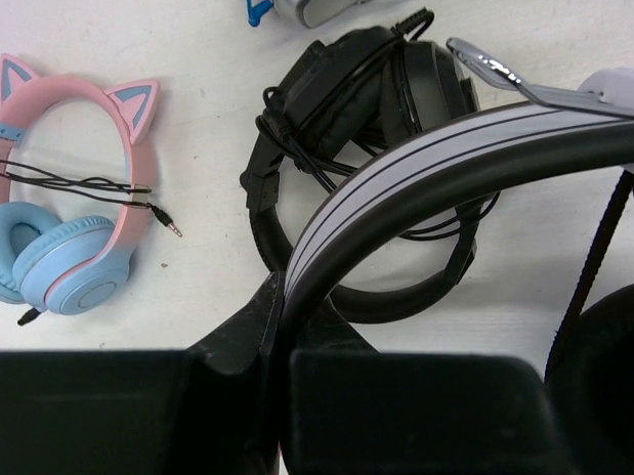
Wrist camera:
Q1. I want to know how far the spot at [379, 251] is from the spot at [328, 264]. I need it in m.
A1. 0.218 metres.

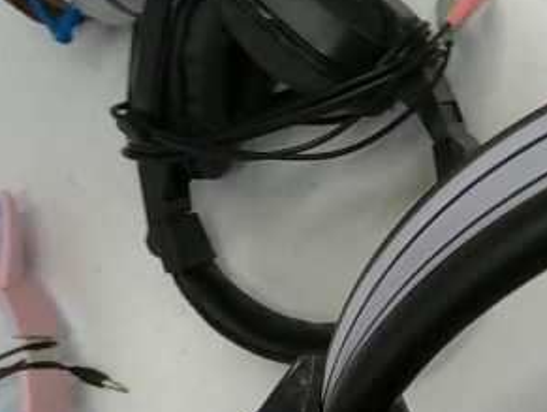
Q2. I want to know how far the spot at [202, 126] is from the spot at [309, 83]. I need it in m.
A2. 0.052 metres.

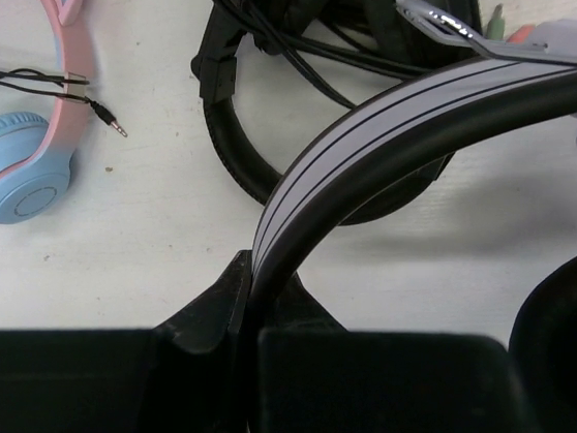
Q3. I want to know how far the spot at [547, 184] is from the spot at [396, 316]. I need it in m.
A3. 0.134 metres.

